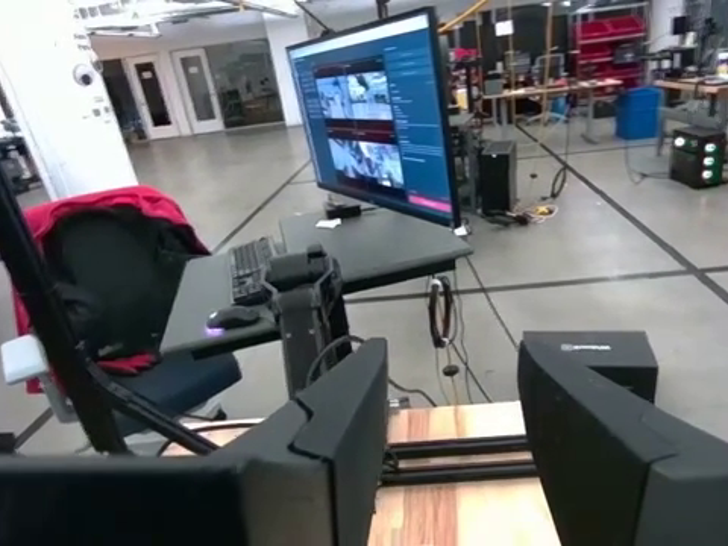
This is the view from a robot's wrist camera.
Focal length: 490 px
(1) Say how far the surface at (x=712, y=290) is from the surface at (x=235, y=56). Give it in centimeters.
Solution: 556.8 cm
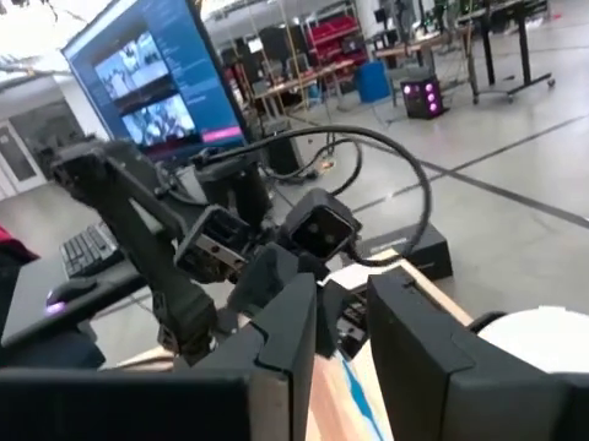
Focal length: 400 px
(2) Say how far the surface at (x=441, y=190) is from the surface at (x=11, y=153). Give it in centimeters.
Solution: 546.2 cm
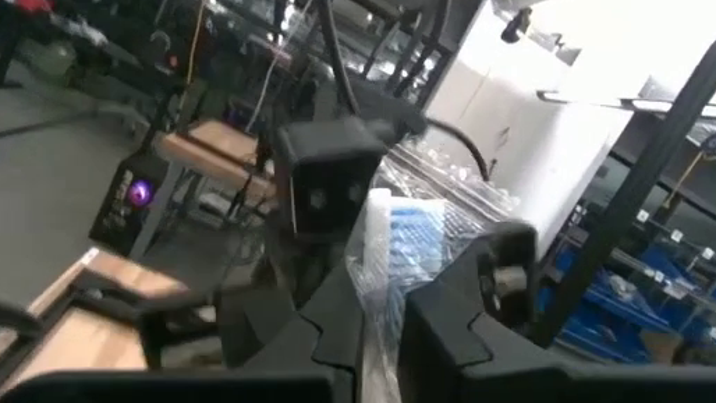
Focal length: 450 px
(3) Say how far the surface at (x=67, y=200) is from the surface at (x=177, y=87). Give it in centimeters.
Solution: 183.9 cm
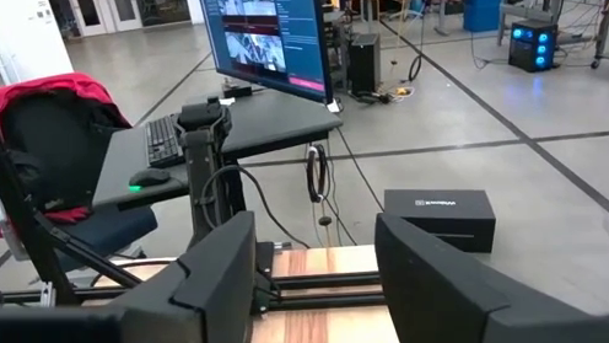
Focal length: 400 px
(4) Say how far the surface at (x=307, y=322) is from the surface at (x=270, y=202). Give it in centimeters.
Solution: 194.4 cm
